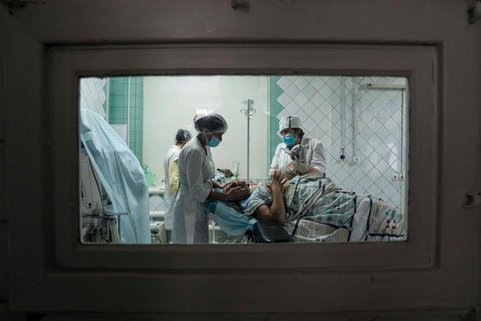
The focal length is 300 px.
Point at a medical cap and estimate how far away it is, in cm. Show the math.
Position in the image: (210, 123)
Endpoints: (194, 121), (228, 126)
Apparent span = √((228 - 194)² + (126 - 121)²) = 34 px
Real span ≈ 25.9 cm
Depth = focal length × real span / apparent span = 300 × 25.9 / 34 = 228.5 cm
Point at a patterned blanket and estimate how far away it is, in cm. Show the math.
Position in the image: (332, 212)
Endpoints: (241, 203), (403, 226)
Apparent span = √((403 - 241)² + (226 - 203)²) = 164 px
Real span ≈ 108.6 cm
Depth = focal length × real span / apparent span = 300 × 108.6 / 164 = 198.7 cm
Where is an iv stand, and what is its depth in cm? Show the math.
Position in the image: (248, 116)
Endpoints: (248, 99), (248, 183)
Apparent span = 183 - 99 = 84 px
Real span ≈ 92.8 cm
Depth = focal length × real span / apparent span = 300 × 92.8 / 84 = 331.4 cm
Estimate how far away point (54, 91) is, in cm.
111.5
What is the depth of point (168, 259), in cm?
112.6
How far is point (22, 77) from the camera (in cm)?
109.7
